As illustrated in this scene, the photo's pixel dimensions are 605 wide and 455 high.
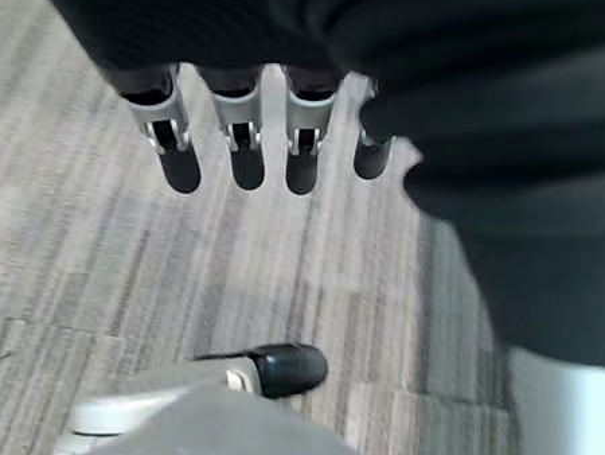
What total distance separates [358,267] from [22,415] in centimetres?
45.8

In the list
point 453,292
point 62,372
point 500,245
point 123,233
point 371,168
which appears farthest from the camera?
point 453,292

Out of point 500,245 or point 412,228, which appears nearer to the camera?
point 500,245

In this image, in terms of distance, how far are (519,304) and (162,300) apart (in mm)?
518

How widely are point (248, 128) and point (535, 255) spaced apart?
12.3 centimetres

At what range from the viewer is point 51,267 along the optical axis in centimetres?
51.2

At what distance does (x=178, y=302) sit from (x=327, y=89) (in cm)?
45.7

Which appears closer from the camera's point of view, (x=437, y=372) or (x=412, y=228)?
(x=437, y=372)

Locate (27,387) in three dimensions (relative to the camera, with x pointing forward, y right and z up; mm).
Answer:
(464, -324, -187)

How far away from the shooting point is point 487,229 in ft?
0.210

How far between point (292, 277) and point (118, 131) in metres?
0.340

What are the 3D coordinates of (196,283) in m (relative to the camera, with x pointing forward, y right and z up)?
(0.546, -0.144, -0.076)

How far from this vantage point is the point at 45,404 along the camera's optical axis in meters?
0.463

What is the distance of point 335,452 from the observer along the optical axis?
197 mm

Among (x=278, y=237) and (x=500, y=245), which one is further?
(x=278, y=237)

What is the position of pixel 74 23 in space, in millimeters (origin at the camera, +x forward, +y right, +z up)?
(75, -44, 39)

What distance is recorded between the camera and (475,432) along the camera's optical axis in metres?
0.552

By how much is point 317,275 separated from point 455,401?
9.71 inches

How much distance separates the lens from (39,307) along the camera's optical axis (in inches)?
19.43

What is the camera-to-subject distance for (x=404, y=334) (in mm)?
580

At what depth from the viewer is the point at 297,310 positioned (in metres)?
0.563

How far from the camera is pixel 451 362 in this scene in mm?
578

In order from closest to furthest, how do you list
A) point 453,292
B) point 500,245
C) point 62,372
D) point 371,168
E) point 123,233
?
point 500,245 < point 371,168 < point 62,372 < point 123,233 < point 453,292
